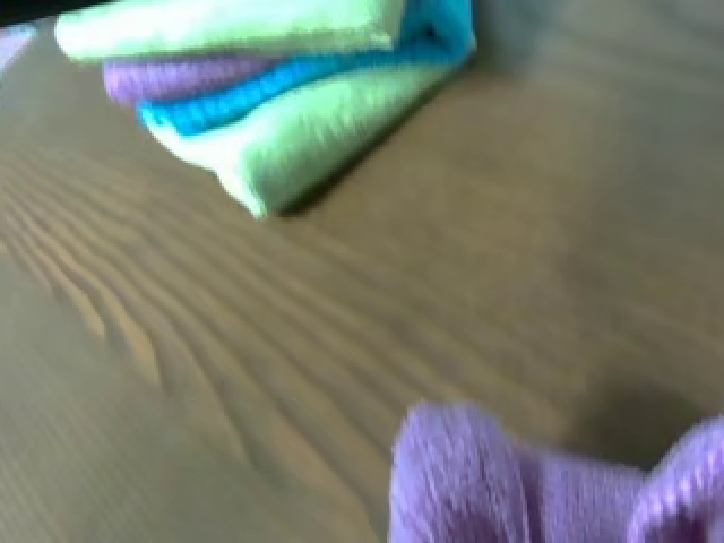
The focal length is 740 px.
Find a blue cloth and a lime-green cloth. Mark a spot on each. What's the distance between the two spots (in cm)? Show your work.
Blue cloth: pixel (437, 41), depth ≈ 31.3 cm
Lime-green cloth: pixel (313, 7), depth ≈ 26.0 cm
Offset in the image plane ≈ 4.6 cm
Depth offset = 31.3 - 26.0 = 5.3 cm
Straight-line distance = √(offset in the image plane² + depth offset²) = √(4.6² + 5.3²) = 7.0 cm
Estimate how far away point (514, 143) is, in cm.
28.4
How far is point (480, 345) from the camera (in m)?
0.24
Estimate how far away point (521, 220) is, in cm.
26.1
